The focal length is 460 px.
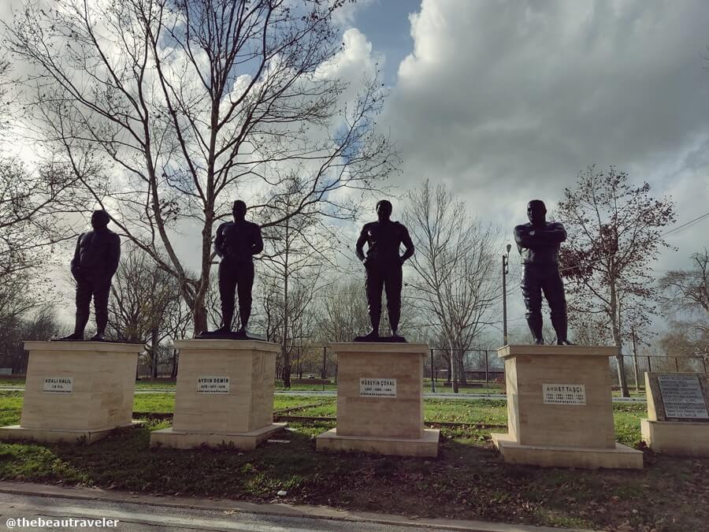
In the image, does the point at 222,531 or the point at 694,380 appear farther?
the point at 694,380

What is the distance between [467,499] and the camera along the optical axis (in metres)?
4.52

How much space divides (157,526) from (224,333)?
325cm

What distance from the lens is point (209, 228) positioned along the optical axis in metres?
11.7

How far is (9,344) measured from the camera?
49.8 meters

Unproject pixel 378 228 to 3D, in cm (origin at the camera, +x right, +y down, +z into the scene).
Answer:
(37, -58, 699)

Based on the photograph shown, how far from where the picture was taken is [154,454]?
5859 millimetres

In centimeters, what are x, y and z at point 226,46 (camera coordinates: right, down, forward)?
(-331, -566, 1185)

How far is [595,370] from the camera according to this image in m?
5.75

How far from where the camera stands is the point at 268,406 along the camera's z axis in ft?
23.4

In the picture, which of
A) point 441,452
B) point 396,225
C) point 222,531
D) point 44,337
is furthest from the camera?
point 44,337

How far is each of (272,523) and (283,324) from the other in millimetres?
24151

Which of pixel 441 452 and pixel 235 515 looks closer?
pixel 235 515

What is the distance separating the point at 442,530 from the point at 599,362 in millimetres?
3136

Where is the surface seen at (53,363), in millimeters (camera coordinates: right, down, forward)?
(-4598, 1495, 7020)

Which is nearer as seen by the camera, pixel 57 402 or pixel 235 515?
pixel 235 515

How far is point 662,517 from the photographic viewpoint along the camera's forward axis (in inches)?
163

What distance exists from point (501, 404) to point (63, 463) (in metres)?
10.4

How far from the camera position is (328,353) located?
41094 mm

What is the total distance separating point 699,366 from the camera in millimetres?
24875

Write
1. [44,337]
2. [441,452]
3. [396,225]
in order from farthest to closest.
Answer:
[44,337] > [396,225] > [441,452]

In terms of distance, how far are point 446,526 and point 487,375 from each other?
17.4 metres

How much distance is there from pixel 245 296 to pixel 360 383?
2.40 metres
